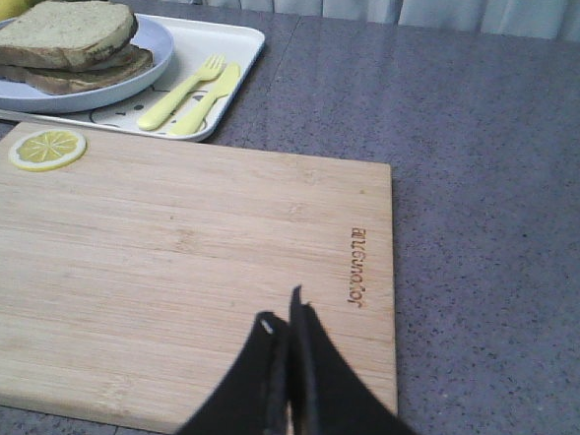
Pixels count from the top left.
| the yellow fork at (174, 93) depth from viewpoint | 0.49 m. |
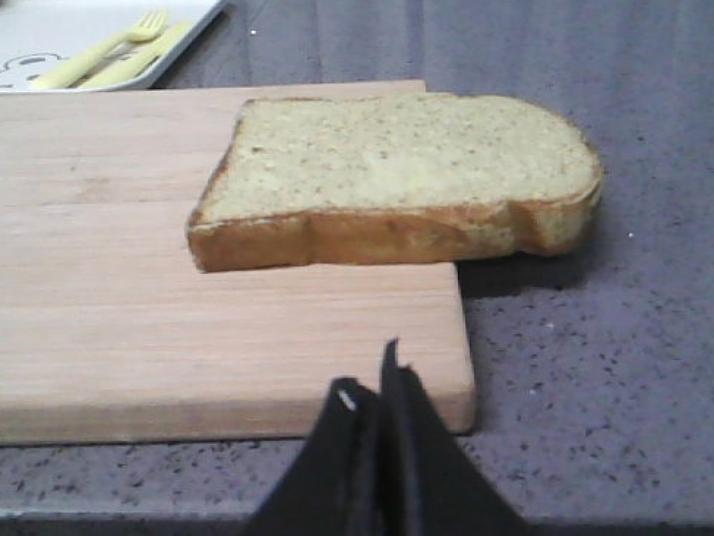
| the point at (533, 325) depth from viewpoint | 0.24 m. |
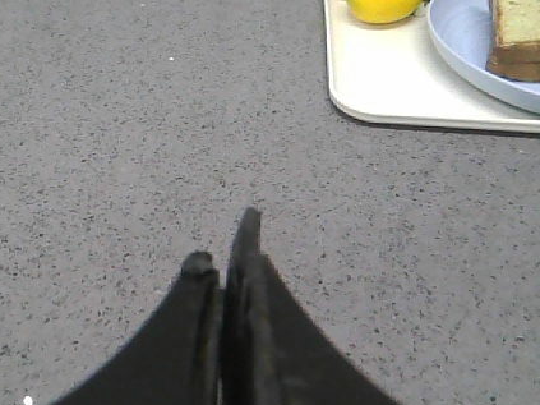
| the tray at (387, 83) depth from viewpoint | 0.50 m. |
